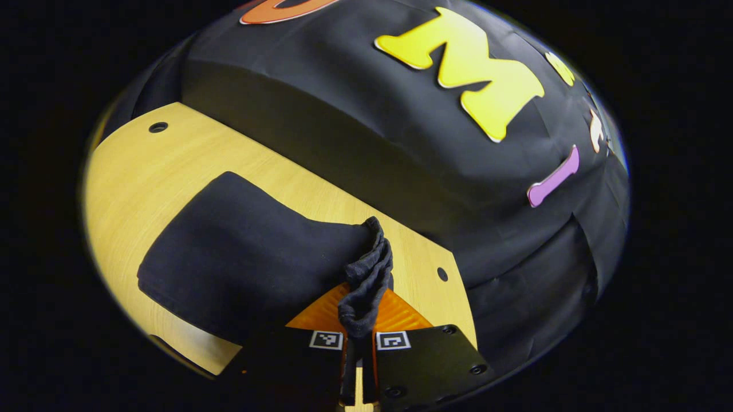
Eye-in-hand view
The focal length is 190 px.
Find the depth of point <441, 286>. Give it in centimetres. approx. 42.2 centimetres
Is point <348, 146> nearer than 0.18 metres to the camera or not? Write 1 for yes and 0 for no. 0
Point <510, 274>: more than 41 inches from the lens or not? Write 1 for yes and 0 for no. 0
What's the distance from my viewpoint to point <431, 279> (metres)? approx. 0.414 metres
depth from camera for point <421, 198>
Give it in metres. approx. 0.420 metres
